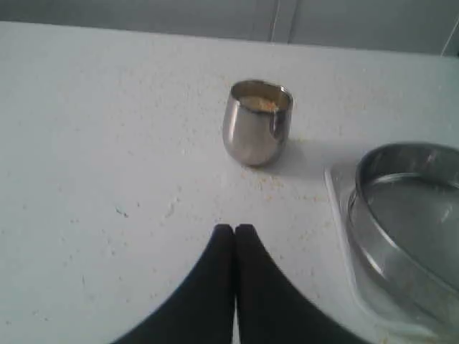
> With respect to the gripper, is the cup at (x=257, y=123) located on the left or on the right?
Right.
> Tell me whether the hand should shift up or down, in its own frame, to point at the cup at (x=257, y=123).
Down.
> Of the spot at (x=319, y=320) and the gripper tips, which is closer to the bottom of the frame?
The spot at (x=319, y=320).
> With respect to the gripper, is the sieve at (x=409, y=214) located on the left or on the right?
Right.
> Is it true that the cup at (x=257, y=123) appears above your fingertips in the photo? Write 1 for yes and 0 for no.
1.
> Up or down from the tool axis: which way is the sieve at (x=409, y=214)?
Down.
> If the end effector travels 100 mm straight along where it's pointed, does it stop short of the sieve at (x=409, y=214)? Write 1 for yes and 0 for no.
1
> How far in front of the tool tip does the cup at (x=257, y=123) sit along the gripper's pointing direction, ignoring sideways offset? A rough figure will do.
240 mm.
